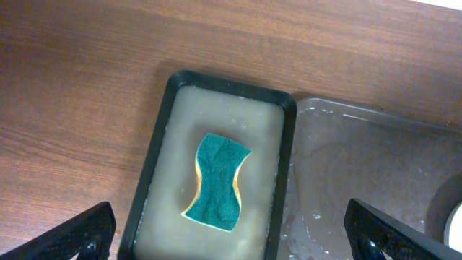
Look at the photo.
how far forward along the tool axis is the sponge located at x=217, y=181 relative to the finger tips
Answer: Around 6.9 inches.
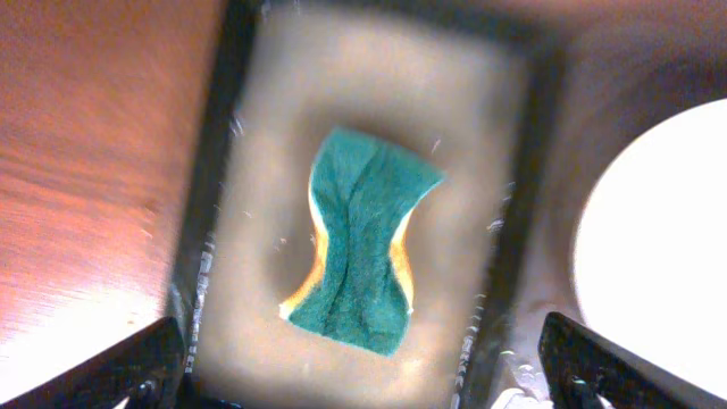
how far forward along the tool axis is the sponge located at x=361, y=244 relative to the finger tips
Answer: Around 3.8 inches.
